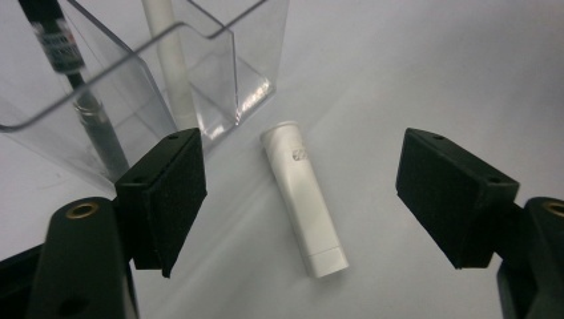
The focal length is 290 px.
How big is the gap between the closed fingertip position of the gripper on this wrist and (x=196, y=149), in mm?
36

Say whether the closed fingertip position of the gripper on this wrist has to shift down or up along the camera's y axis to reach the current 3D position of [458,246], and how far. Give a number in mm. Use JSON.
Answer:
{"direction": "down", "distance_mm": 28}

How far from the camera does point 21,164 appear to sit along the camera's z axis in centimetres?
17.9

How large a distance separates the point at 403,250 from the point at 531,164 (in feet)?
0.402

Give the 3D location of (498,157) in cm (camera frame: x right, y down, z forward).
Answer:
(15.7, -0.2, 20.8)

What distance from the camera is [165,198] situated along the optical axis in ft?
0.242

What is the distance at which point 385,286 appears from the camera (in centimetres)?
16.8

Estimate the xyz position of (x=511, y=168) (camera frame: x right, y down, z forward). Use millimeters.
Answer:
(165, 6, 206)

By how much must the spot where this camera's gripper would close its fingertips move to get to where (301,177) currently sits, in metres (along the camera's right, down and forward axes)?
(0.006, 0.015, 0.058)

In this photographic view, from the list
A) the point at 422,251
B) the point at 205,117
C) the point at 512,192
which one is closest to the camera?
the point at 512,192

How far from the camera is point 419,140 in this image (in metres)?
0.093

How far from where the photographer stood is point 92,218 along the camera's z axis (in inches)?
2.52

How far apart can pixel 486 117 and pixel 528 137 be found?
0.110 feet

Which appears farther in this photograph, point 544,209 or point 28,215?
point 28,215

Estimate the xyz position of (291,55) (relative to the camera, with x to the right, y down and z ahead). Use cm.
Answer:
(0.8, -8.3, 23.0)

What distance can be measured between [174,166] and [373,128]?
0.537 feet

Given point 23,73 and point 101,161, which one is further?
point 23,73

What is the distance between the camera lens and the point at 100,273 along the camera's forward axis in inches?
2.00

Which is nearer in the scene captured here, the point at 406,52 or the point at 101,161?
the point at 101,161

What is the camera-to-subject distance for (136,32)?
225 mm

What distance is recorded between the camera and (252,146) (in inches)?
7.72

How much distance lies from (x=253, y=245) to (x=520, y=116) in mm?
226

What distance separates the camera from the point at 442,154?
82 millimetres

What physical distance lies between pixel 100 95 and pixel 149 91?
1.9 cm

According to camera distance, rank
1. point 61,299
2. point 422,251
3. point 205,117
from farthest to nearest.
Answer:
point 422,251 > point 205,117 > point 61,299

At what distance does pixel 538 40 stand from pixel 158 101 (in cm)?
32.1

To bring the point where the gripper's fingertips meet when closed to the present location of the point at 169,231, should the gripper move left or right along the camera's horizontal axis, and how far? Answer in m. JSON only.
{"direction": "left", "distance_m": 0.034}
